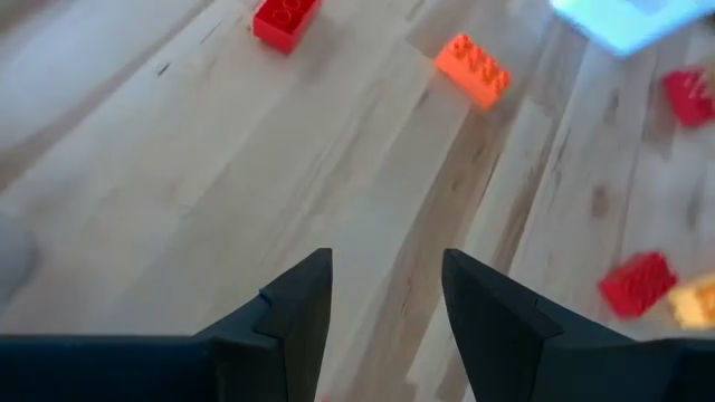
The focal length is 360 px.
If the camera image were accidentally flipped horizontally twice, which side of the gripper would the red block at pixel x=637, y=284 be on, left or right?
Right
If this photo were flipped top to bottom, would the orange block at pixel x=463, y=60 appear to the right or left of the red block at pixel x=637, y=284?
Left
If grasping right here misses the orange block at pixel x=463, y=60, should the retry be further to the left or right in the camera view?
Right
